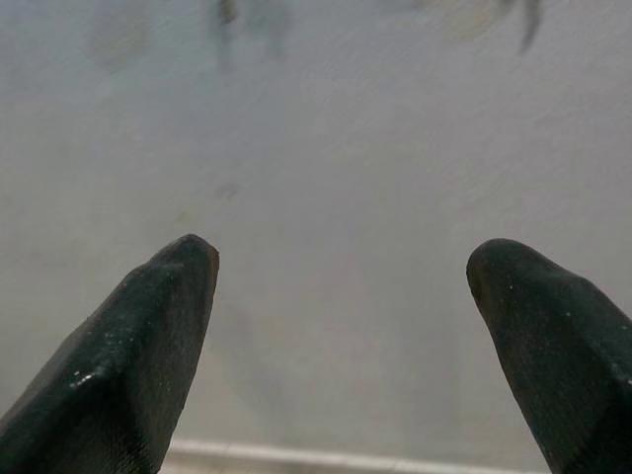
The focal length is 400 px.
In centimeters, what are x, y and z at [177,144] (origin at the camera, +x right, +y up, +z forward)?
(-13.6, 8.6, 39.6)

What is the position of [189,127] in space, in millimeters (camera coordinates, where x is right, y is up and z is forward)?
(-120, 98, 381)

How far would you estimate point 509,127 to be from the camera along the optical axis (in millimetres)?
324

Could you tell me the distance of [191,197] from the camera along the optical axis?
0.43 m

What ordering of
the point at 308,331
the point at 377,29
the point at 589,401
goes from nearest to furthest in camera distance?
the point at 589,401, the point at 377,29, the point at 308,331

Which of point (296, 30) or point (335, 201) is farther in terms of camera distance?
point (335, 201)

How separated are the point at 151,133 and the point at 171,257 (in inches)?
13.84

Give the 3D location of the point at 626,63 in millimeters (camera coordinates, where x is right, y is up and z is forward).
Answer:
(222, 119, 283)

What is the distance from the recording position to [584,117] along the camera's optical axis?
30.9 centimetres

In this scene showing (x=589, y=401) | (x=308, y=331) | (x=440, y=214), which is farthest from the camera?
(x=308, y=331)

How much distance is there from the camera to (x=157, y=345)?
6.6 cm

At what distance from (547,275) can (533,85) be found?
11.13 inches

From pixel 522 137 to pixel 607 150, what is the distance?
6.7cm

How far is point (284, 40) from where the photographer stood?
31.6cm

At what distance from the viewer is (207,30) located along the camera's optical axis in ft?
1.05

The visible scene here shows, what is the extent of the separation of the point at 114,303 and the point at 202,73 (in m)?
0.32

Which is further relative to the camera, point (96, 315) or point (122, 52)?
point (122, 52)

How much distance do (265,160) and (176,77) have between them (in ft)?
0.35

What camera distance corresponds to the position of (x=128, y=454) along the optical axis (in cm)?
6.2

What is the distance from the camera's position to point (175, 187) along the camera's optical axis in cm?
43.0

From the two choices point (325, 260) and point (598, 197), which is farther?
point (325, 260)

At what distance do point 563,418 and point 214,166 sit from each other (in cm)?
37.7

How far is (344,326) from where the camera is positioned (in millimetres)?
516
